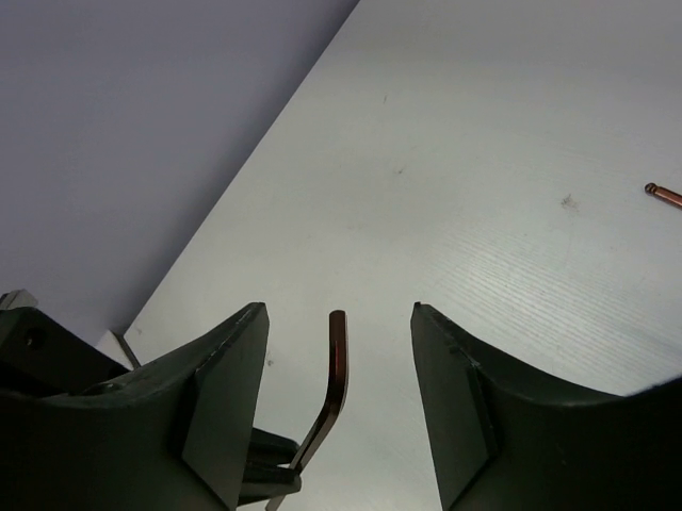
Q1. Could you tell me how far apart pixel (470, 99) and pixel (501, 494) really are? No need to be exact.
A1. Just about 50 cm.

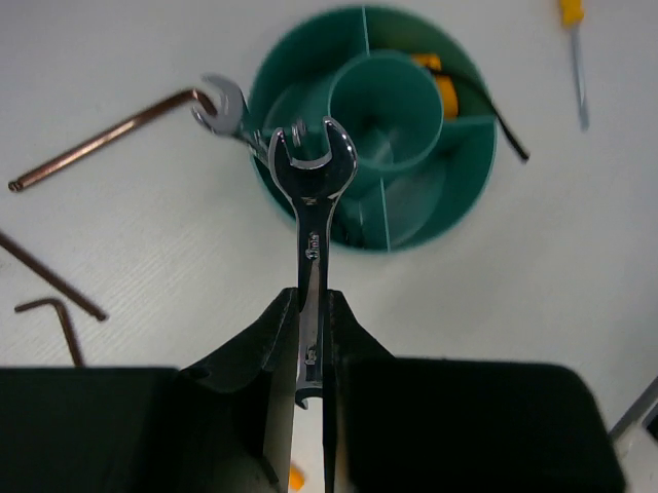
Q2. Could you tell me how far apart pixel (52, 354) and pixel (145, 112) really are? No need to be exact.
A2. Just about 19 cm.

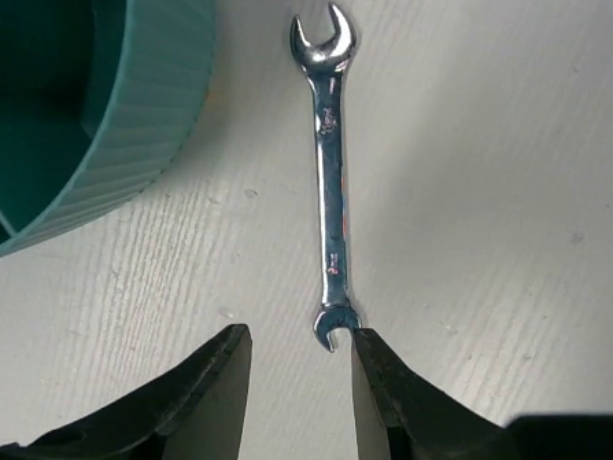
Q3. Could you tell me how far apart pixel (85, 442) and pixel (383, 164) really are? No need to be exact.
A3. Just about 16 cm.

